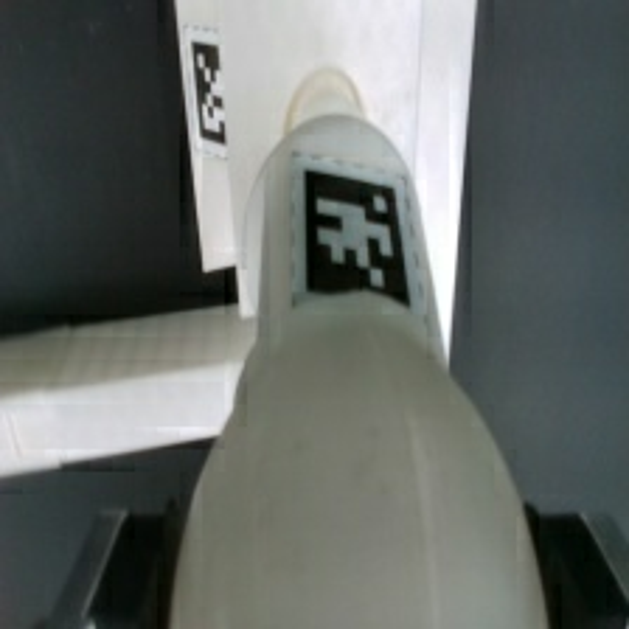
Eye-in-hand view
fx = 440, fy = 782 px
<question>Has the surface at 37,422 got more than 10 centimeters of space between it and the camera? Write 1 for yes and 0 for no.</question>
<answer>1</answer>
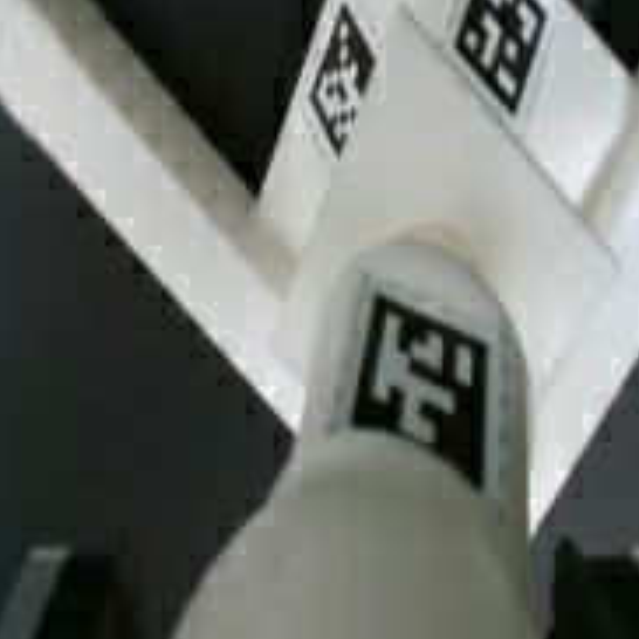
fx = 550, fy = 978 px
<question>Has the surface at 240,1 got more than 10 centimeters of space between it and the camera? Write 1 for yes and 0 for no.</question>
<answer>1</answer>
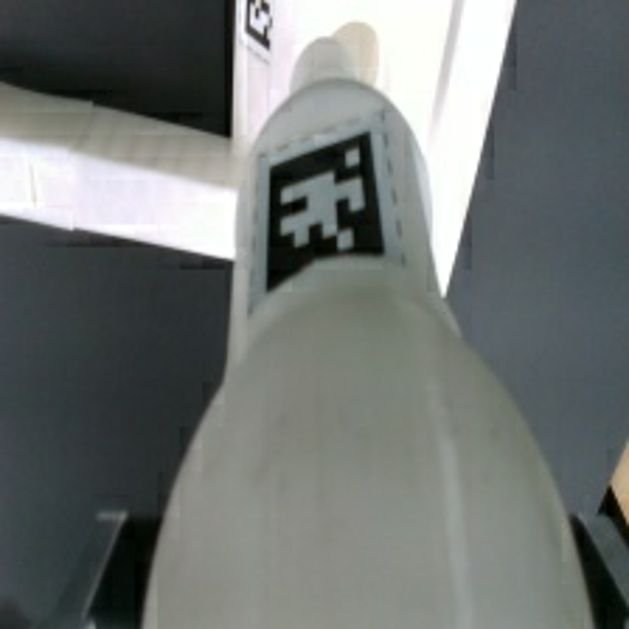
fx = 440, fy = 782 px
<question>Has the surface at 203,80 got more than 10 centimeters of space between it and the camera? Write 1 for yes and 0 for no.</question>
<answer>1</answer>
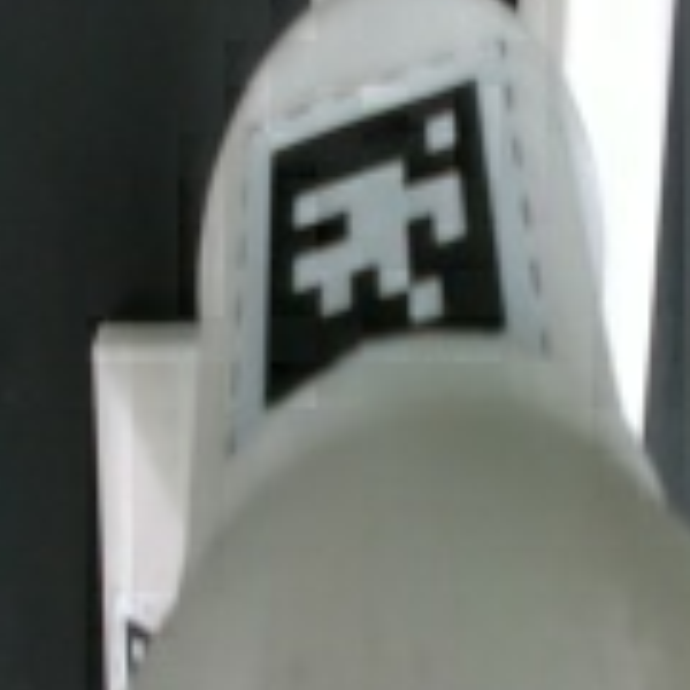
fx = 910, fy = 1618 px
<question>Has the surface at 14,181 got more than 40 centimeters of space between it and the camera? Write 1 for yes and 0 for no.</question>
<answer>0</answer>
